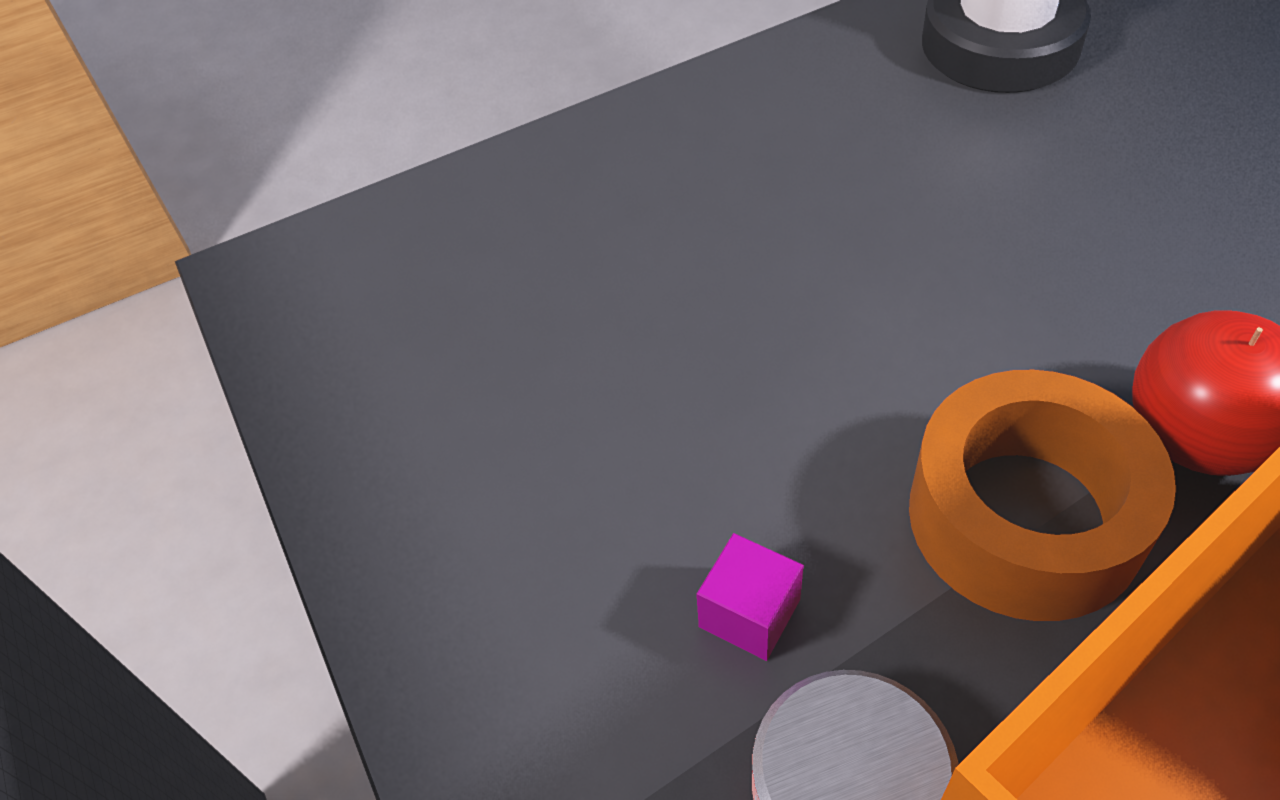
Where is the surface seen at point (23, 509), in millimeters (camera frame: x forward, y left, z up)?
(1580, 888, -158)

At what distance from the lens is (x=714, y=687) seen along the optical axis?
0.516 m

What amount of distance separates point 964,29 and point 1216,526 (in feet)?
1.608

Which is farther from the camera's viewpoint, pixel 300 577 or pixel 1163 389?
pixel 300 577

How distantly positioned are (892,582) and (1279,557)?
0.607ft

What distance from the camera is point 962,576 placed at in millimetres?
521

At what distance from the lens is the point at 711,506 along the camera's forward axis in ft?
1.888

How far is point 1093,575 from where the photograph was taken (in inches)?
19.16

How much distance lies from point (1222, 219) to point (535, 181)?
0.434 metres

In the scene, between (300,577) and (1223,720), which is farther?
(300,577)

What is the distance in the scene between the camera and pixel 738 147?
0.745 m

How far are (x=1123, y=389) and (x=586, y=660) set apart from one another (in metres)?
0.327

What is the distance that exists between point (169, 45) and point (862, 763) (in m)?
2.272

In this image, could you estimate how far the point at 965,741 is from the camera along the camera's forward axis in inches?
19.29

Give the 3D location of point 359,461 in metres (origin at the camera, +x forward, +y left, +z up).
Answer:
(0.610, 0.156, -0.034)

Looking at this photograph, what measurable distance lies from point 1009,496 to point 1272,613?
0.420 ft

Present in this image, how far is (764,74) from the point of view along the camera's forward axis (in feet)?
2.592

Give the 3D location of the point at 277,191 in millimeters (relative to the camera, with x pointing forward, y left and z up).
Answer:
(1958, 647, 372)

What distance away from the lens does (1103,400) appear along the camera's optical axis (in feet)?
1.763

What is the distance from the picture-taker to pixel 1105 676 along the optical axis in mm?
393
